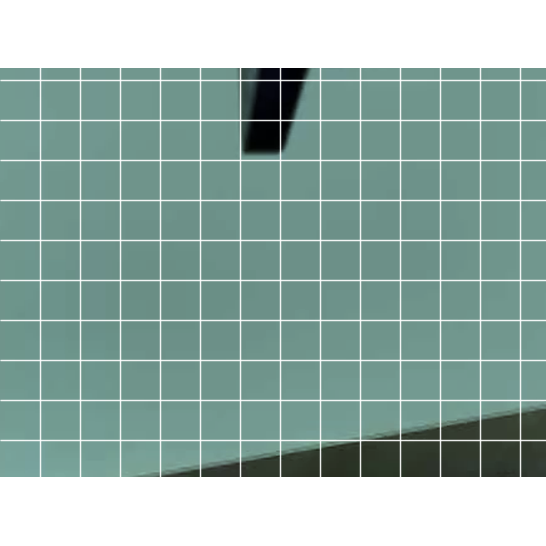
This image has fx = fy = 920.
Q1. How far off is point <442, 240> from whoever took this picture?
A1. The camera is 651mm from point <442, 240>.

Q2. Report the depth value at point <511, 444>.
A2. Roughly 1453mm from the viewpoint.

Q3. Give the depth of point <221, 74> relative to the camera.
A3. Its depth is about 670mm.

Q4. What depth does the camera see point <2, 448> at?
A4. I'd estimate 603mm.

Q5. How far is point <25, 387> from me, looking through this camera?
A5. About 613mm from the camera.

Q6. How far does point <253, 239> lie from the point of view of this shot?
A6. I'd estimate 644mm.

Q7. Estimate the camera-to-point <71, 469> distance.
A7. It's roughly 603mm from the lens.

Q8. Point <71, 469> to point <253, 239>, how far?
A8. Close to 198mm.

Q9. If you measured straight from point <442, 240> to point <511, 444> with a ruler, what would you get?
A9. Roughly 882mm in a straight line.

